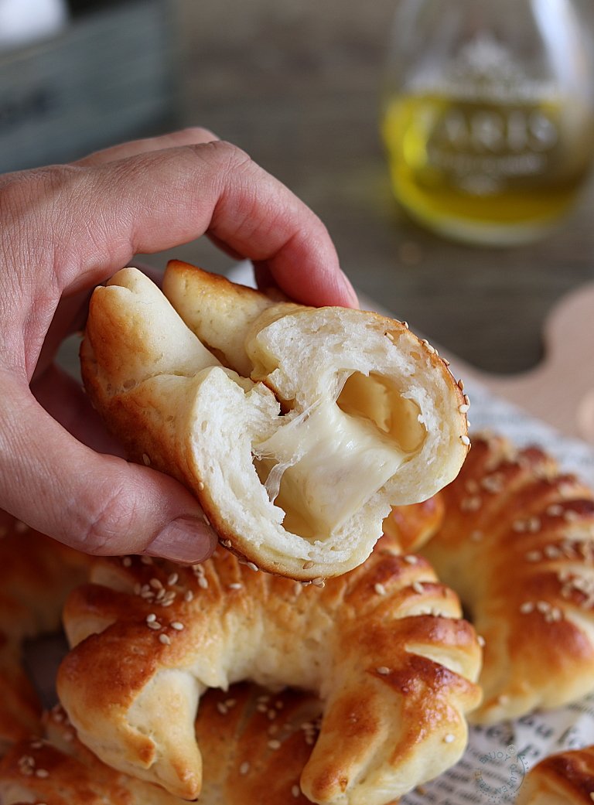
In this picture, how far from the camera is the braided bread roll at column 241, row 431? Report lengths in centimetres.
29.4 cm

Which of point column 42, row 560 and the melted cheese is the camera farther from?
Point column 42, row 560

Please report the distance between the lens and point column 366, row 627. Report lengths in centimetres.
34.0 cm

